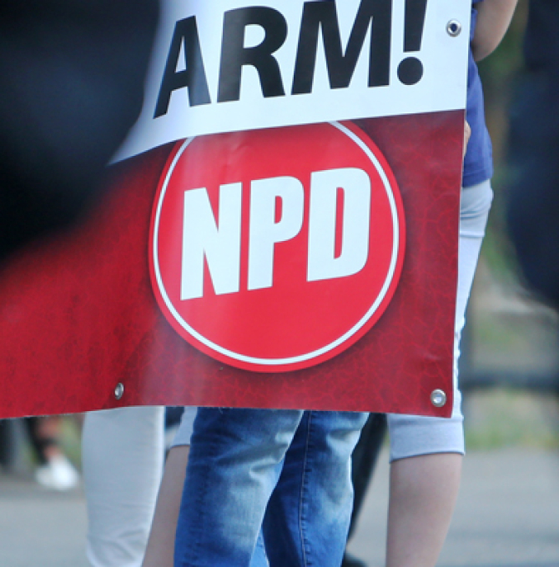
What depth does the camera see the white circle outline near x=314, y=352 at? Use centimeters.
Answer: 208.8 cm
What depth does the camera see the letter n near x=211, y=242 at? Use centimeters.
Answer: 211.2 cm
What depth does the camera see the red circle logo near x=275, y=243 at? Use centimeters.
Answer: 210.5 cm
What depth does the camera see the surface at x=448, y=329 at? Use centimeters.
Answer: 204.8 cm
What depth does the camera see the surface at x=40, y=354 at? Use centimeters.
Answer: 220.5 cm
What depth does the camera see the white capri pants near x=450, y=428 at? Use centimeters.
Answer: 253.4 cm
